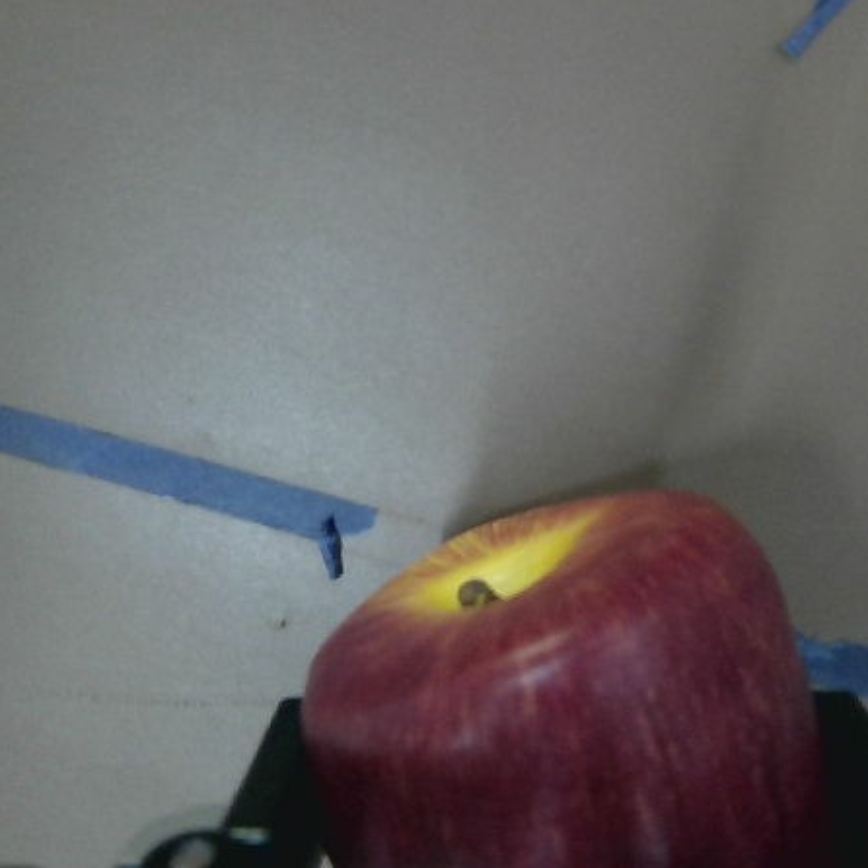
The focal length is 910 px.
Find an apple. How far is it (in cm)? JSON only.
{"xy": [573, 691], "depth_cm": 10.3}
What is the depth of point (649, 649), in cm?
10.6
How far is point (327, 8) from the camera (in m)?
0.154
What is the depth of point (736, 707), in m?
0.107
